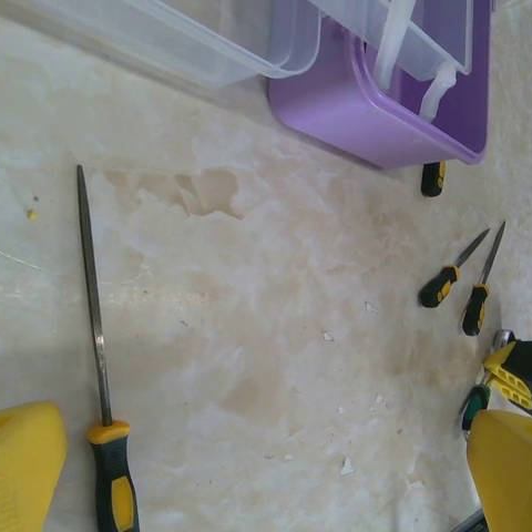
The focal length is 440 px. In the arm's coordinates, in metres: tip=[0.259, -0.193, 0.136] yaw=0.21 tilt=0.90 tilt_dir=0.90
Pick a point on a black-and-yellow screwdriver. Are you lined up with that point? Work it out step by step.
Black-and-yellow screwdriver: at (94, 333)
Where the gripper would land if it went straight down: (63, 362)
Gap right in the image ≈ 0.012 m
Gap up in the image ≈ 0.012 m
Image right, in the arm's axes = (cos(yaw), sin(yaw)) = (cos(0.21), sin(0.21)) = (0.978, 0.208)
Image up, in the arm's axes = (-sin(yaw), cos(yaw)) = (-0.208, 0.978)
Move = gap right · image right + gap up · image up = 0.012 · (0.978, 0.208) + 0.012 · (-0.208, 0.978) = (0.009, 0.014) m
New position = tip + move = (0.259, -0.193) + (0.009, 0.014) = (0.268, -0.179) m
Distance to move = √(0.009² + 0.014²) = 0.017 m
Lined up (within 0.02 m)? 0.017 < 0.02, so yes
